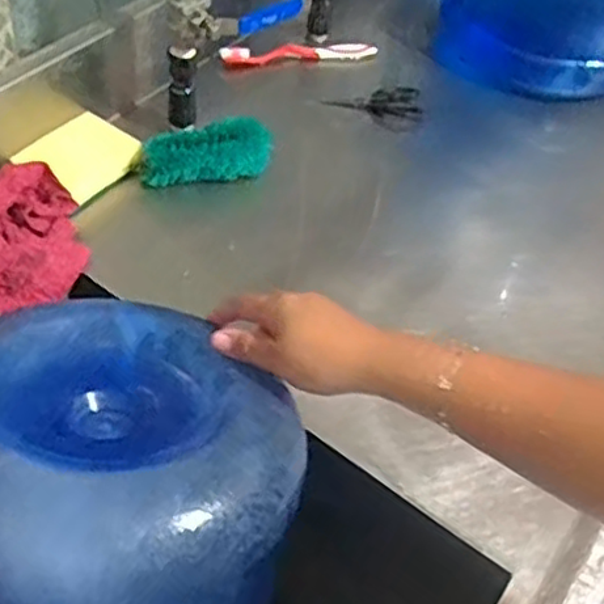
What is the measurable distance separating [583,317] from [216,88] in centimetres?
48.2

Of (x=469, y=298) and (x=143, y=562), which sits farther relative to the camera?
(x=469, y=298)

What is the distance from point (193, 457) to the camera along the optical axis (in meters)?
0.457

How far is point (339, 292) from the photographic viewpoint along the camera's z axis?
28.67 inches

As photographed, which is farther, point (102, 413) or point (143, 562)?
point (102, 413)

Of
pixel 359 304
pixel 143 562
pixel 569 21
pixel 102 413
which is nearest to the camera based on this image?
pixel 143 562

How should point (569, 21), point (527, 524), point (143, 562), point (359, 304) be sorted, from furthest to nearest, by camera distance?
1. point (569, 21)
2. point (359, 304)
3. point (527, 524)
4. point (143, 562)

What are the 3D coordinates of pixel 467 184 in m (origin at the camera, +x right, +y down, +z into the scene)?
(0.173, -0.124, 0.860)

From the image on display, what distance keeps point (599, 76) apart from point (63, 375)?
2.250 feet

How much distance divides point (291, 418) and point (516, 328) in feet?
0.926

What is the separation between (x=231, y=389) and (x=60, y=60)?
0.388 meters

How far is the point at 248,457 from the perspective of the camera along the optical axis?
0.475 metres

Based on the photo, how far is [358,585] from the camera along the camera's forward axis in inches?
32.08

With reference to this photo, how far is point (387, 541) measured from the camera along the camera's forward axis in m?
0.785

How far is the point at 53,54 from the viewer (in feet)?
2.443

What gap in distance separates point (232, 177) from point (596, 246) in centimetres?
37.0

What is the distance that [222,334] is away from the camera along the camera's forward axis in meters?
0.542

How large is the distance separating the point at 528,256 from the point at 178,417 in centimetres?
43.0

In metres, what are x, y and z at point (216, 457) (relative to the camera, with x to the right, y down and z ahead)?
(-0.048, 0.088, 0.464)

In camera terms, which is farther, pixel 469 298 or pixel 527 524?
pixel 469 298

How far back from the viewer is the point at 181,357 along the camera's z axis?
0.562 m

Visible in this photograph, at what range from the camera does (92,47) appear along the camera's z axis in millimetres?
746

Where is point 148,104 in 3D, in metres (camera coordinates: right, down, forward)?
(-0.161, -0.208, 0.844)
